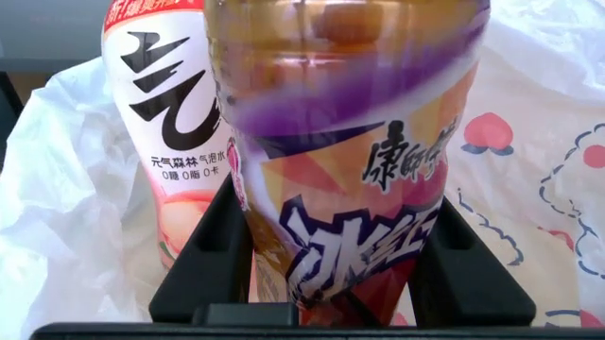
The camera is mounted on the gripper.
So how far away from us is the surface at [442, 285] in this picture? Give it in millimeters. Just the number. 73
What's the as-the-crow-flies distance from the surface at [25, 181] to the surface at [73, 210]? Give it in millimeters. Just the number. 19
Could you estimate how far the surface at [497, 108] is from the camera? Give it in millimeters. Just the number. 165
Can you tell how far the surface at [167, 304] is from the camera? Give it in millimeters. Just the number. 66
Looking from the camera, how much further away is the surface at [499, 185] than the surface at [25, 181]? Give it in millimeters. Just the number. 59
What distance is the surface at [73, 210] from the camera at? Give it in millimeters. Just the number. 129
